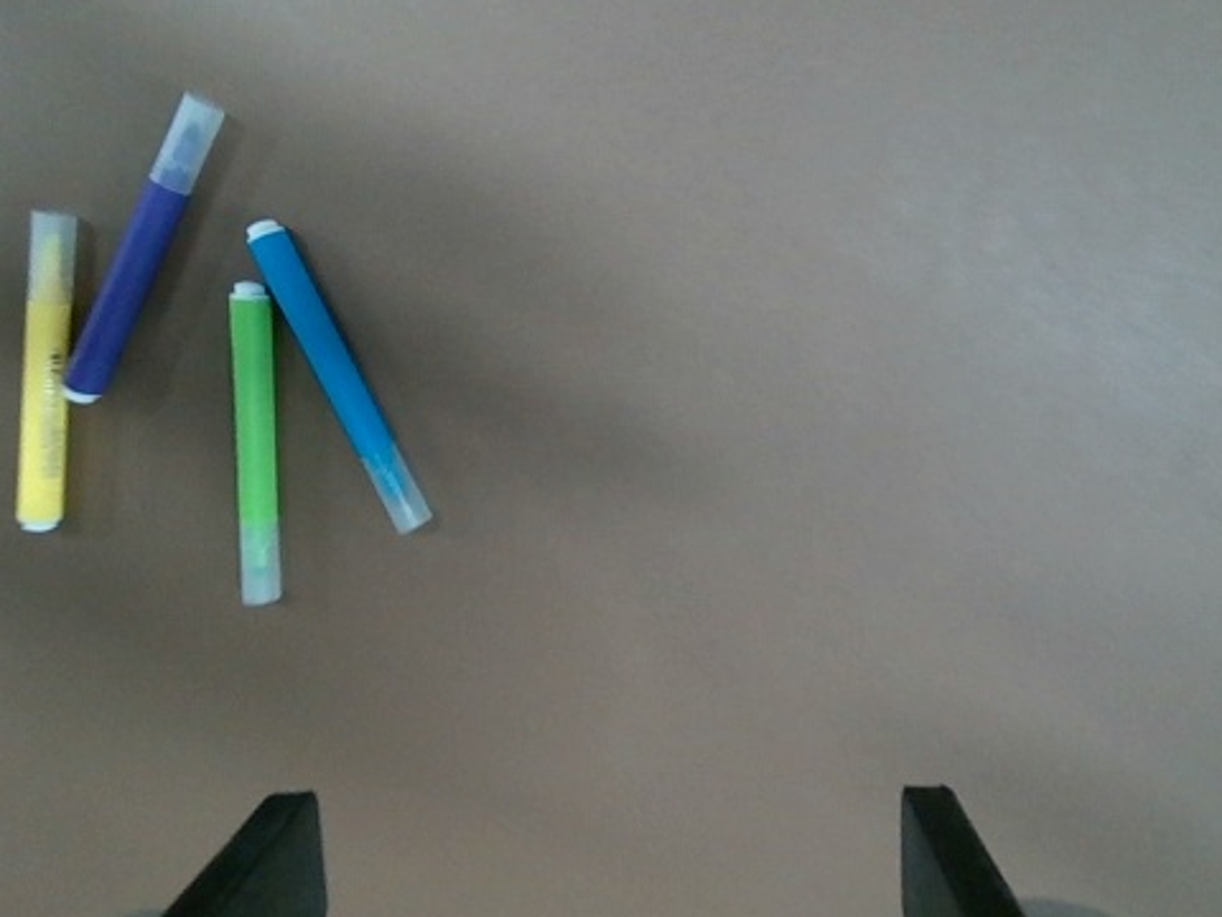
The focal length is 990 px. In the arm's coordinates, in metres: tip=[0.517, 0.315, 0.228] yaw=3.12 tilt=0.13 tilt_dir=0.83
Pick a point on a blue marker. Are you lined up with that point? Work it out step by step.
Blue marker: at (291, 281)
Going straight down, the gripper lands at: (693, 478)
Offset right in the picture ≈ -0.149 m
Offset up in the picture ≈ 0.079 m
Picture right, in the arm's axes = (cos(yaw), sin(yaw)) = (cos(3.12), sin(3.12)) = (-1.000, 0.022)
Picture up, in the arm's axes = (-sin(yaw), cos(yaw)) = (-0.022, -1.000)
Move = offset right * picture right + offset up * picture up = -0.149 * (-1.000, 0.022) + 0.079 * (-0.022, -1.000) = (0.147, -0.082) m
Target = tip + move = (0.517, 0.315) + (0.147, -0.082) = (0.664, 0.233) m
Distance to move = sqrt(0.147^2 + (-0.082)^2) = 0.168 m
Lined up (within 0.02 m)? 0.168 >= 0.02, so no
